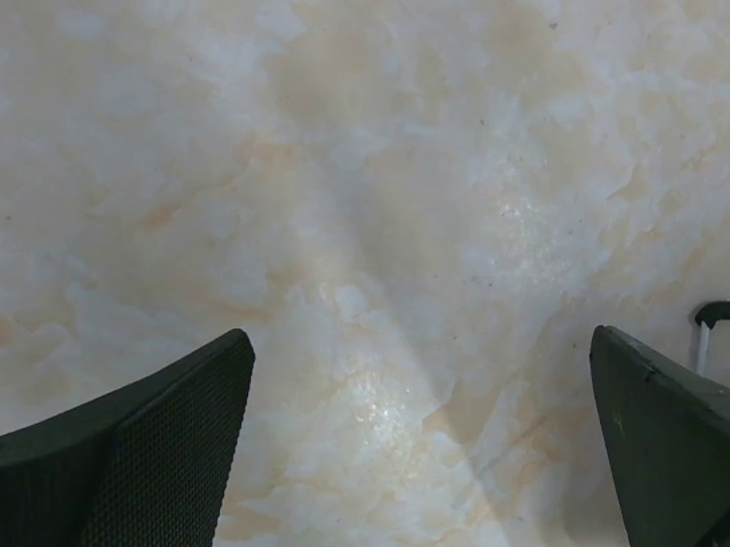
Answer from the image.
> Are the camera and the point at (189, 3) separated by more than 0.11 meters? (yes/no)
yes
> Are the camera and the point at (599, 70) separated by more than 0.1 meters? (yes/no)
yes
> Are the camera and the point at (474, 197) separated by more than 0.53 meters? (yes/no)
no
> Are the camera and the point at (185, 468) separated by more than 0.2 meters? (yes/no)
no
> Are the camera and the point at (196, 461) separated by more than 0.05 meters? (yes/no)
yes
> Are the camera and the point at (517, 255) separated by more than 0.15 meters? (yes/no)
yes
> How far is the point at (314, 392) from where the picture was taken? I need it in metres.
Somewhere near 0.274 meters.
